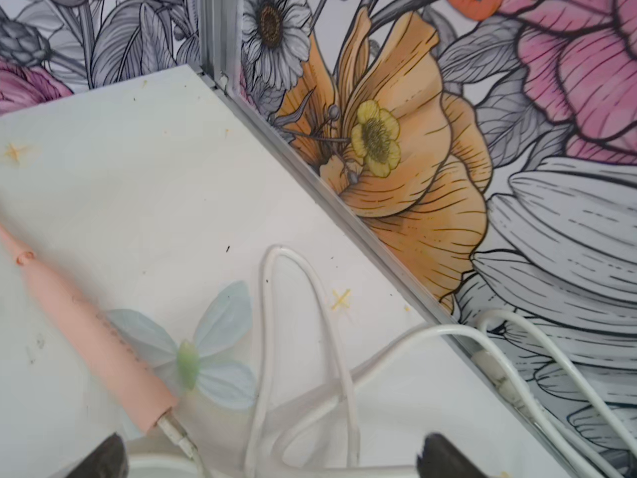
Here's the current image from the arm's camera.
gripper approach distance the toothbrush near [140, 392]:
8.3 cm
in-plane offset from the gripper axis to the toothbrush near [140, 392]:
Left 8.1 cm; down 7.0 cm
